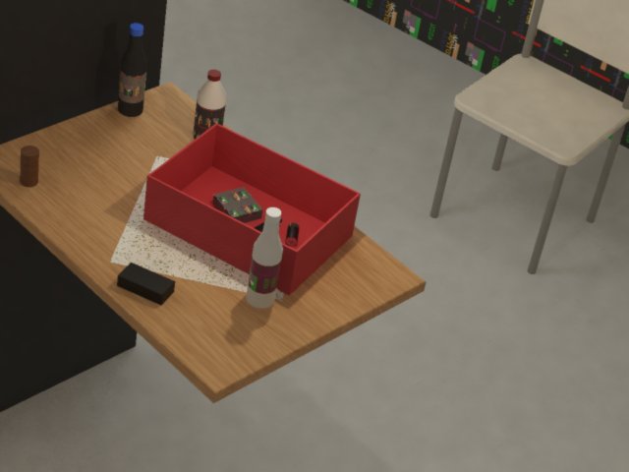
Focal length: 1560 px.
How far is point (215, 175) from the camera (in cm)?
354.2
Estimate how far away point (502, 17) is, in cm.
564.7
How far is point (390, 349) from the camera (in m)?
4.58
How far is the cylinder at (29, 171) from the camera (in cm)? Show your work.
Actual size ≈ 9.1 cm
Edge pixels: (29, 146), (29, 186)
Size in the image = 186 − 146 = 40 px
Distance = focal length × actual size / size in the image = 1560 × 9.1 / 40 = 354.9 cm
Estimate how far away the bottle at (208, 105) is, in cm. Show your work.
Actual size ≈ 6.2 cm
Edge pixels: (197, 104), (224, 107)
Size in the image = √((224 − 197)² + (107 − 104)²) = 27 px
Distance = focal length × actual size / size in the image = 1560 × 6.2 / 27 = 358.2 cm
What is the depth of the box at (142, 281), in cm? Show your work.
Actual size ≈ 11.2 cm
Edge pixels: (121, 272), (170, 294)
Size in the image = √((170 − 121)² + (294 − 272)²) = 54 px
Distance = focal length × actual size / size in the image = 1560 × 11.2 / 54 = 323.6 cm
